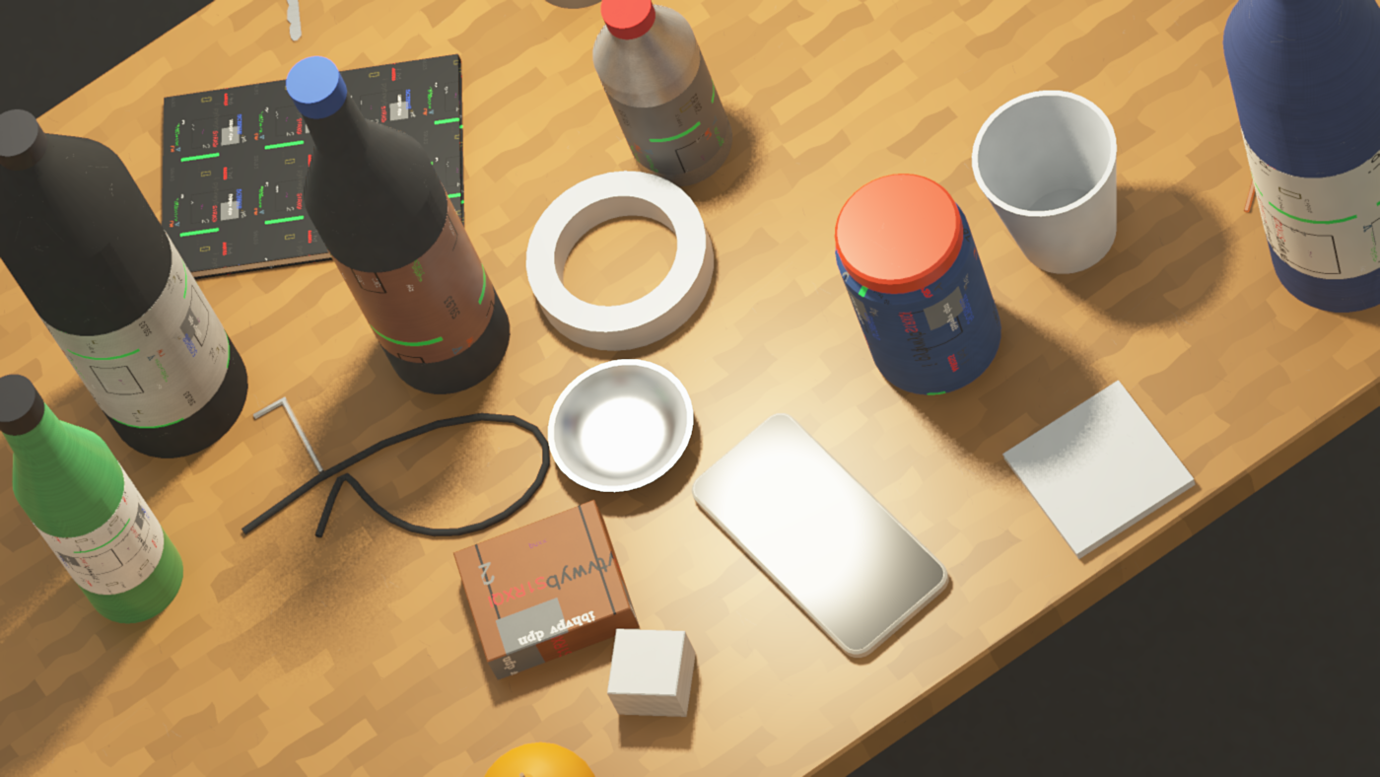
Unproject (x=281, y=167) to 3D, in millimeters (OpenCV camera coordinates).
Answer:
(-252, -136, 3161)

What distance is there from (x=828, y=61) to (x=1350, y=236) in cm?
38.7

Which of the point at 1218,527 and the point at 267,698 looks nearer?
the point at 267,698

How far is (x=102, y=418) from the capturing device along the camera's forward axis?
311.5cm

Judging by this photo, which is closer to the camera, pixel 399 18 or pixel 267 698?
pixel 267 698

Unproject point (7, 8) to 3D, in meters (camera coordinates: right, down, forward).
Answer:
(-0.551, -0.307, 4.146)

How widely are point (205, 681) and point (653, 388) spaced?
314 mm

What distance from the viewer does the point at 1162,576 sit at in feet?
12.10

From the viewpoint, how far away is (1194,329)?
117.49 inches

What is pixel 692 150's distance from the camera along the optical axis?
307.3 centimetres

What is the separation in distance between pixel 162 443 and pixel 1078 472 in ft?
1.82

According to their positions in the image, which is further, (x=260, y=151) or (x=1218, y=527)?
(x=1218, y=527)

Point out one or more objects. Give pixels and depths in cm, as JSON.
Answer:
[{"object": "bottle", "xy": [114, 292], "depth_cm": 292.6}]

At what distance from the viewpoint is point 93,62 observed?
4.10 meters

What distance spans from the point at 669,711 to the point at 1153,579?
0.83 metres

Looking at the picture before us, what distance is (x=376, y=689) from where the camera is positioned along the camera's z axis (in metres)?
2.99

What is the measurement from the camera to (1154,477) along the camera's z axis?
9.634ft

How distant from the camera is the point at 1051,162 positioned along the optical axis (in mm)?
3023
